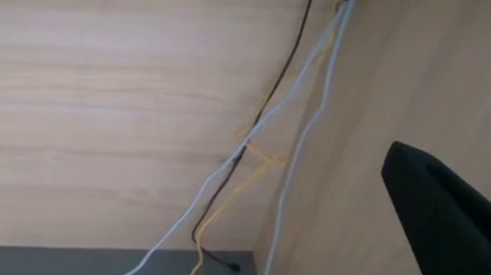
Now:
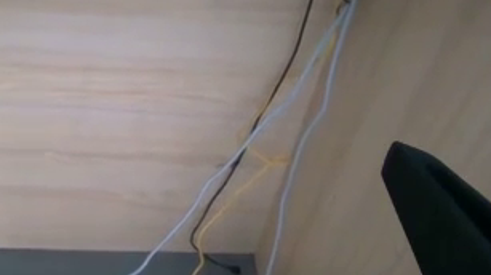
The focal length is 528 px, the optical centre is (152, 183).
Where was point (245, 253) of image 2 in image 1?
[244, 251]
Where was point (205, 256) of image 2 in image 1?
[205, 254]
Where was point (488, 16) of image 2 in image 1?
[487, 13]
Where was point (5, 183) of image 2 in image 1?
[5, 182]
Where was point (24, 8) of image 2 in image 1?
[23, 6]
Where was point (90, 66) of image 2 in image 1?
[88, 64]
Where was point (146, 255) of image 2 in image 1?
[145, 252]
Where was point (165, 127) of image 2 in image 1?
[164, 124]
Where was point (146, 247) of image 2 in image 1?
[145, 244]
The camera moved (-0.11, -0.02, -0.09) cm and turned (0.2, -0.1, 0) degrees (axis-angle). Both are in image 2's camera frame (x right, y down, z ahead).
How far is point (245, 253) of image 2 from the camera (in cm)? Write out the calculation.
Match in image 1: (244, 251)
Lens distortion: small
Without the rotation = (244, 251) rotated by (-0.2, 0.1, 0) degrees = (245, 253)
Parallax in x = 245 - 245 = 0 px, too small to triangulate
Estimated depth ~ 137.6 cm
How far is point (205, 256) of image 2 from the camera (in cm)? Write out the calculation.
Match in image 1: (205, 254)
Lens distortion: small
Without the rotation = (205, 254) rotated by (-0.2, 0.1, 0) degrees = (206, 256)
Parallax in x = 206 - 205 = 1 px, too small to triangulate
Estimated depth ~ 135.7 cm
